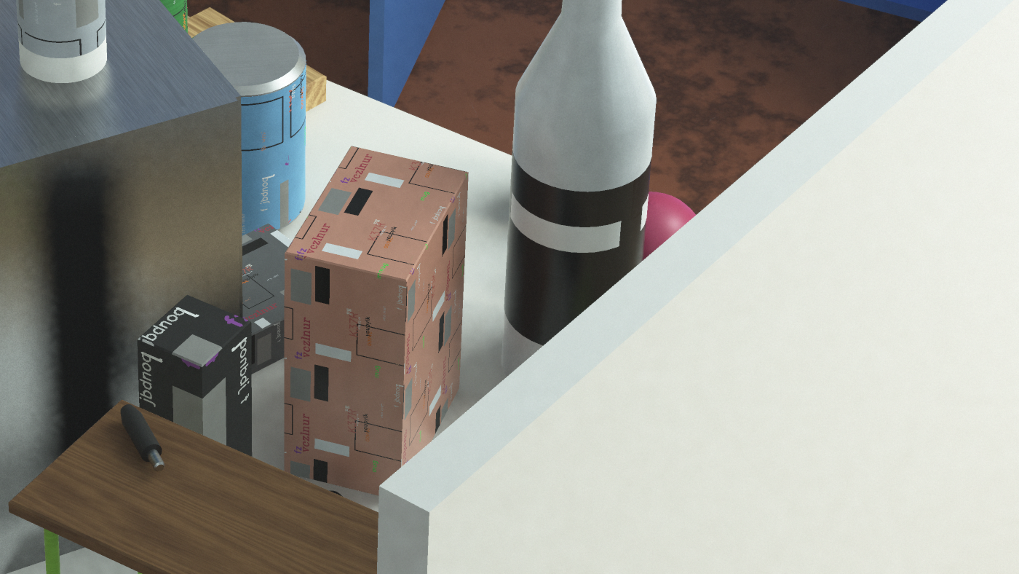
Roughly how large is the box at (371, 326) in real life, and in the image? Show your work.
Real size: about 18.5 cm
Edges: (364, 492), (379, 152)
Size in pixels = sqrt((379 - 364)^2 + (492 - 152)^2) = 340 px
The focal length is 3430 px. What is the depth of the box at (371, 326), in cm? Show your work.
Distance = focal length * real size / size in pixels = 3430 * 18.5 / 340 = 186.6 cm
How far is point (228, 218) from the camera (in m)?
1.739
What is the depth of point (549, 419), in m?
1.129
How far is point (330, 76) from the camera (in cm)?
329.3
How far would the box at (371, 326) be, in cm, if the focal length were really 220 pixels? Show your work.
Distance = focal length * real size / size in pixels = 220 * 18.5 / 340 = 12.0 cm
